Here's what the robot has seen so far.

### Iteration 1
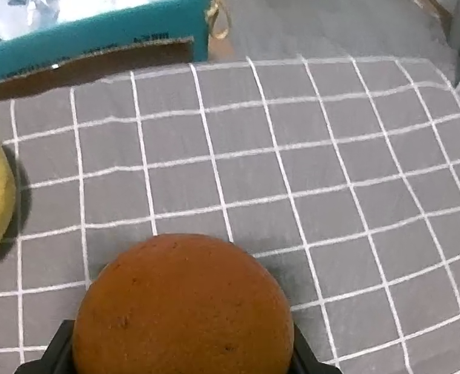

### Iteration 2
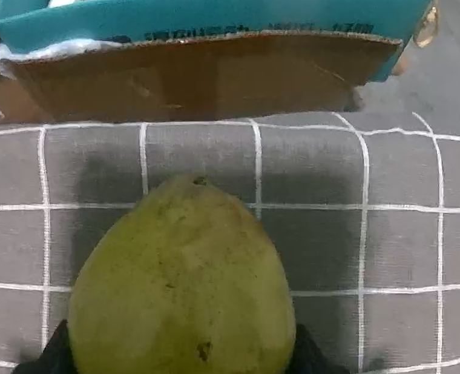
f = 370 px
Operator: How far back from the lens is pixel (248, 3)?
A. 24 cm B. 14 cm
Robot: A. 24 cm
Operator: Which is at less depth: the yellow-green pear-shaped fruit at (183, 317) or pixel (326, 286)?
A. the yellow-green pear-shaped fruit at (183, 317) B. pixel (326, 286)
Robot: A. the yellow-green pear-shaped fruit at (183, 317)
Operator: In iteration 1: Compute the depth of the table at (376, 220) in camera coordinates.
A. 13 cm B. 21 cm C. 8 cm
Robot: B. 21 cm
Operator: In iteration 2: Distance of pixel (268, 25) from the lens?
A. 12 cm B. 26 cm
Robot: B. 26 cm
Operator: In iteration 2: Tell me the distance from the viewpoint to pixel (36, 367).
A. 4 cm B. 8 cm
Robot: B. 8 cm
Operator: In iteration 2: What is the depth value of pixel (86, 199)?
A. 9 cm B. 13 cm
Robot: B. 13 cm
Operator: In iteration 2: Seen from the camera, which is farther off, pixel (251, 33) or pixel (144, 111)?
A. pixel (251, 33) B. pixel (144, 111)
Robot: B. pixel (144, 111)
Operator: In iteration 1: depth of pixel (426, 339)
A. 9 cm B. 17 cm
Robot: B. 17 cm
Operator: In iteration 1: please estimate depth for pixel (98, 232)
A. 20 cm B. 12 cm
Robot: A. 20 cm
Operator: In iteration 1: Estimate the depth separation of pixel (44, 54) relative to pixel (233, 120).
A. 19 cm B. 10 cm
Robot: B. 10 cm
